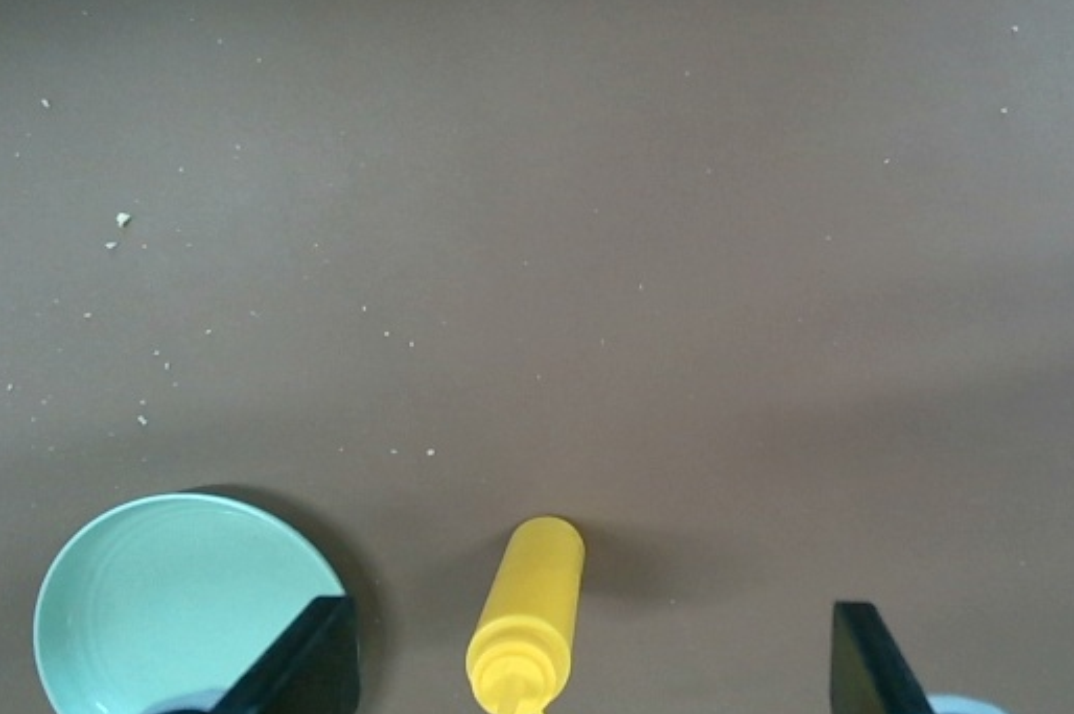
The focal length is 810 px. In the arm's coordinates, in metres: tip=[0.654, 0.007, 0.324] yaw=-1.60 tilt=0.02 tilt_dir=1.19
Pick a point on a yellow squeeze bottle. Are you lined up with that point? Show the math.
Yellow squeeze bottle: pixel (517, 660)
Where the gripper would land: (644, 366)
Gap right in the picture ≈ -0.054 m
Gap up in the picture ≈ -0.110 m
Picture right, in the arm's axes = (cos(yaw), sin(yaw)) = (cos(-1.60), sin(-1.60)) = (-0.029, -1.000)
Picture up, in the arm's axes = (-sin(yaw), cos(yaw)) = (1.000, -0.029)
Move = gap right × picture right + gap up × picture up = -0.054 × (-0.029, -1.000) + (-0.110) × (1.000, -0.029) = (-0.108, 0.057) m
Goal = tip + move = (0.654, 0.007) + (-0.108, 0.057) = (0.546, 0.064) m
Distance to move = √((-0.108)² + 0.057²) = 0.122 m
Lined up (within 0.02 m)? 0.122 ≥ 0.02, so no
